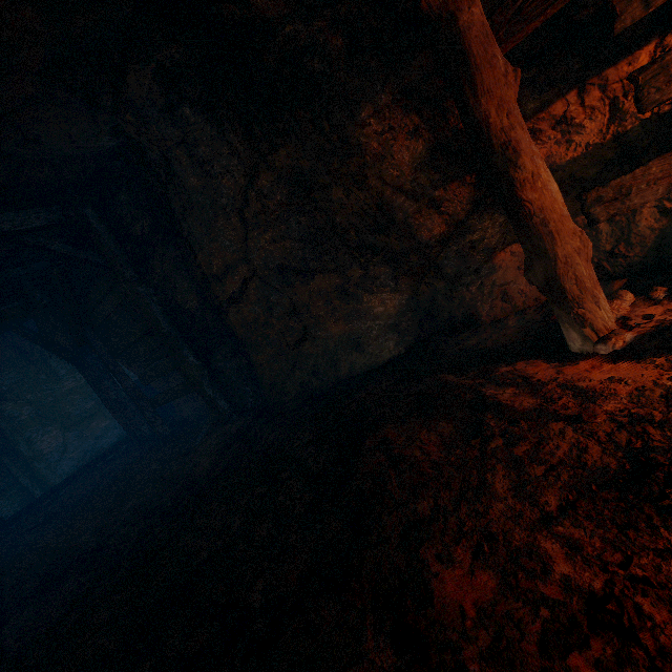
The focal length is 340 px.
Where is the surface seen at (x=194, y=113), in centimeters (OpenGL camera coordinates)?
(-168, 265, -400)

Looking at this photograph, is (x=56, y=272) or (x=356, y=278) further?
(x=56, y=272)

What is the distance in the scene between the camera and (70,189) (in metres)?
4.97

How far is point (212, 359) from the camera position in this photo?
593 centimetres

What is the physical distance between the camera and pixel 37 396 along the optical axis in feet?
35.5

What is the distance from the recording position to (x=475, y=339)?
3.75 m

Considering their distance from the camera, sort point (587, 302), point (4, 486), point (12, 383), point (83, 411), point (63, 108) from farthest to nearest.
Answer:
point (83, 411), point (12, 383), point (4, 486), point (63, 108), point (587, 302)

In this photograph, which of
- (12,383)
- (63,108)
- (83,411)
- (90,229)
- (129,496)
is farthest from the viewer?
(83,411)

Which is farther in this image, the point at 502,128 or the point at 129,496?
the point at 129,496

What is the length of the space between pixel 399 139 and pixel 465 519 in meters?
3.09

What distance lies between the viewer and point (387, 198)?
137 inches

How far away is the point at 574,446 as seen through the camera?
1915 mm

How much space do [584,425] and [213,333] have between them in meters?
5.29

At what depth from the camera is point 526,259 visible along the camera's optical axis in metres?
2.63

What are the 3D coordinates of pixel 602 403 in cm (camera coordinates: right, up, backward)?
(166, -42, -210)

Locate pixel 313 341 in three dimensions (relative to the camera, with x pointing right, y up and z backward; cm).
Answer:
(-32, -8, -483)

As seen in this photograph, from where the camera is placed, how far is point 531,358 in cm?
289

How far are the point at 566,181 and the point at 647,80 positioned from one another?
1.00 m

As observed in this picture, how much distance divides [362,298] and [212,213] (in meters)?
2.31

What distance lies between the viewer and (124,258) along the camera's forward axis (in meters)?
5.23

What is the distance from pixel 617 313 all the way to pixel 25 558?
814 cm

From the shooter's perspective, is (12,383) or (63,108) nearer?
(63,108)

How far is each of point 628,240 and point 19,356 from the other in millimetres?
14570
